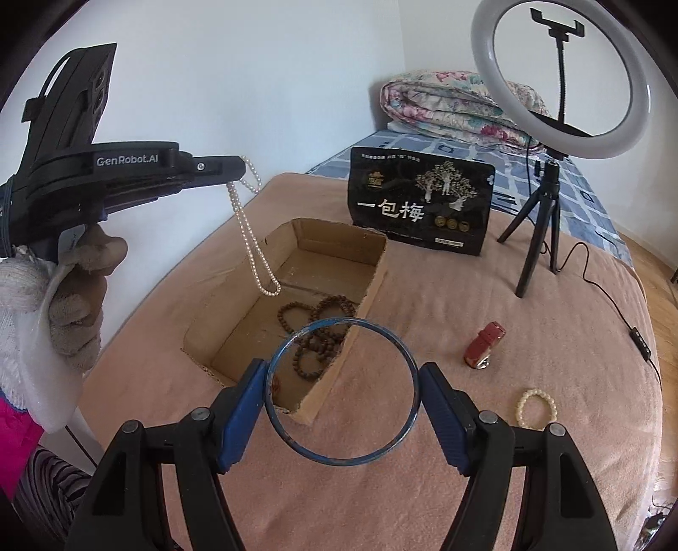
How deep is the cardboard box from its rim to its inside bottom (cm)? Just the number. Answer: 5.6
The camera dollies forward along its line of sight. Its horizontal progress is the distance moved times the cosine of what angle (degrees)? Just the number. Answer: 44
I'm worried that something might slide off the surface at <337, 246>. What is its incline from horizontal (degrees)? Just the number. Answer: 80
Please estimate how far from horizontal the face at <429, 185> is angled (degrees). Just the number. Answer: 80
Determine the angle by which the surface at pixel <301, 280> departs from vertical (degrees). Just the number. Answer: 88
